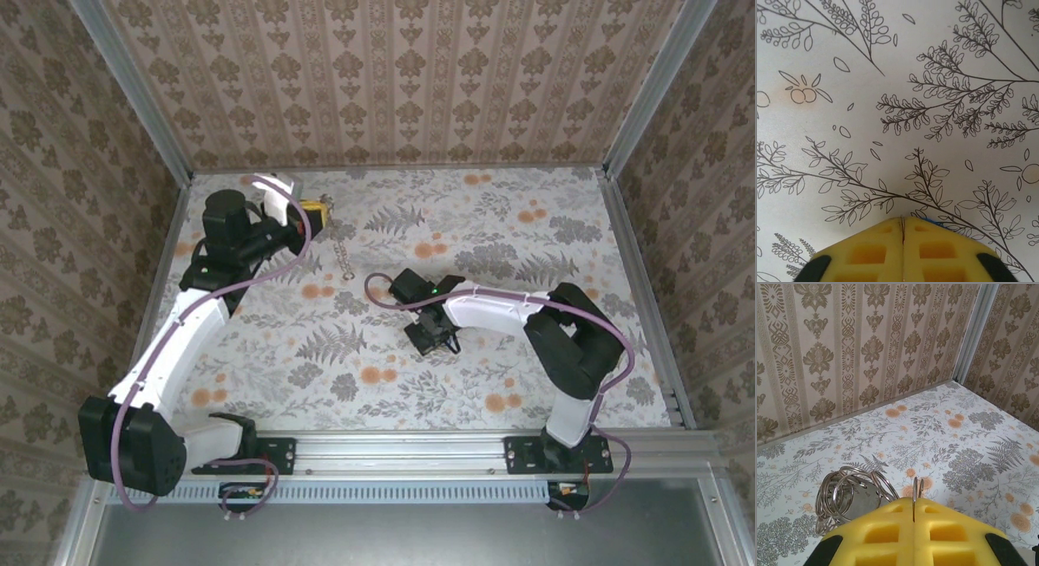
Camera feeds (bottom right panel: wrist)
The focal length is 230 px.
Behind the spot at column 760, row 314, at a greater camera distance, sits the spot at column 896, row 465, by 121 millimetres.
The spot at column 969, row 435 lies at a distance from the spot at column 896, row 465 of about 243 millimetres.
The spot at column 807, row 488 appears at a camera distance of 437 millimetres.
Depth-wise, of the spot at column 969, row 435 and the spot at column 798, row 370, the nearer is the spot at column 798, row 370.
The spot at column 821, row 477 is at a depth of 460 millimetres.
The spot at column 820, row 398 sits 564 millimetres from the camera.
